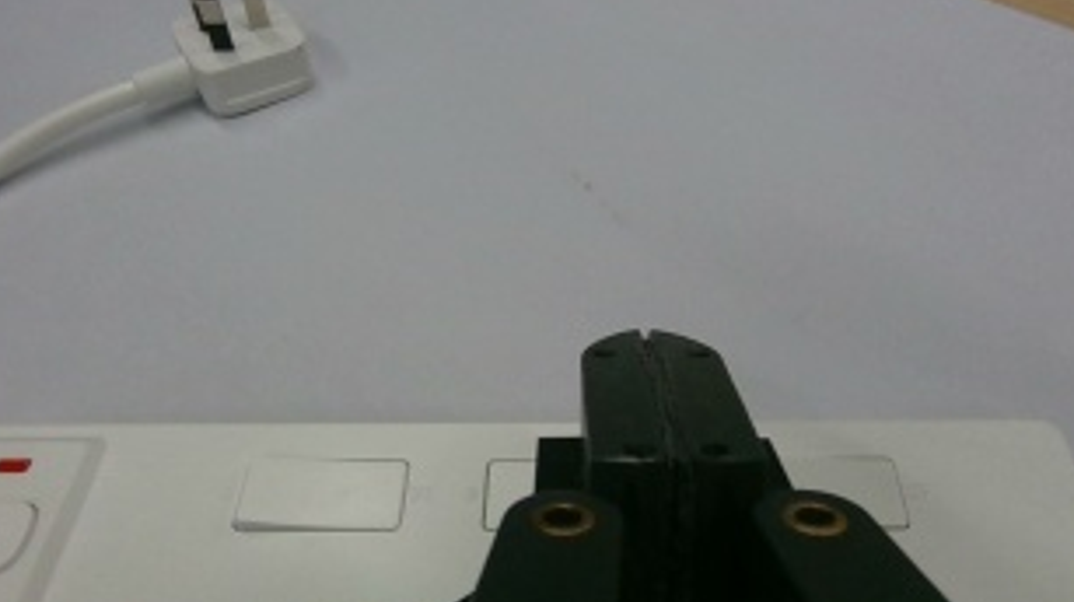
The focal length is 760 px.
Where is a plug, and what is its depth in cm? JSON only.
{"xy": [243, 43], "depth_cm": 23.8}
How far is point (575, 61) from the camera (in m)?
0.26
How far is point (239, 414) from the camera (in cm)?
17.3
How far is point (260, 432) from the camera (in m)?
0.14
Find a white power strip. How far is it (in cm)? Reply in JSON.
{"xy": [99, 547], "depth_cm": 12.9}
